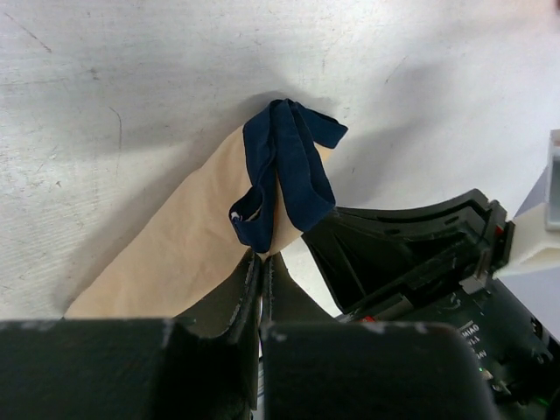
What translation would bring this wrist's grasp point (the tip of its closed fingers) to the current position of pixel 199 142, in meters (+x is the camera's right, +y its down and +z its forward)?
(-0.037, -0.055, 0.034)

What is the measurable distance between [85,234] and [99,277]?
0.028 meters

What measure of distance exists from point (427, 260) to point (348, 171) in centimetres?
10.6

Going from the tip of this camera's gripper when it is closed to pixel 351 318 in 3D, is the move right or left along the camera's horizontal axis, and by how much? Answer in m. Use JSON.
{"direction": "right", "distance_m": 0.050}

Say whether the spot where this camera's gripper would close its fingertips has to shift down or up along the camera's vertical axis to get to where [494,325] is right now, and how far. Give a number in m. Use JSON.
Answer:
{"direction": "down", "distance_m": 0.040}

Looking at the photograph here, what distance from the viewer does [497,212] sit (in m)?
0.187

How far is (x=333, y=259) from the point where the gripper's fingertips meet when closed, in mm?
91

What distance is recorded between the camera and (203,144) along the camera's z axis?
186 millimetres

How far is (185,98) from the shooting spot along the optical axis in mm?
166

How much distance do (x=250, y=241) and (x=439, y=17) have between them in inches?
7.86

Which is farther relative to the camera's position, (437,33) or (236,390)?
(437,33)

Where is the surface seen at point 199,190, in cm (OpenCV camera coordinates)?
(-4.1, -1.2, 18.1)

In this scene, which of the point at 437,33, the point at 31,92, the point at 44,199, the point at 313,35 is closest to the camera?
the point at 31,92

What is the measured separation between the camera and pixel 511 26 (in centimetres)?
26.3

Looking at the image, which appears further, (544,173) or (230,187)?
(544,173)

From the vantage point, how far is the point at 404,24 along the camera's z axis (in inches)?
8.21

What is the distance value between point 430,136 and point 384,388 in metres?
0.305

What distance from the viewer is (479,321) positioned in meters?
0.171

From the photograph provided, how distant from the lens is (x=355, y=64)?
0.680 feet

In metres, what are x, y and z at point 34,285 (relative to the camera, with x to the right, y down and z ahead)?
(-0.131, 0.038, 0.183)

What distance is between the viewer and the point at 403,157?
29.3 cm

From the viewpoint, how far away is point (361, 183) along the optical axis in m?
0.284

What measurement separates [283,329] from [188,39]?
0.500 feet

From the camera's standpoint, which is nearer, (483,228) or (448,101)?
(483,228)

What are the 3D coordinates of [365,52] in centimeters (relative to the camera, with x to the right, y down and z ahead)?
(5.2, -9.7, 20.5)

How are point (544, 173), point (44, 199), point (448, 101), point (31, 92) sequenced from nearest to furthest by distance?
point (31, 92), point (44, 199), point (448, 101), point (544, 173)

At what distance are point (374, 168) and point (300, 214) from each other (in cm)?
17.2
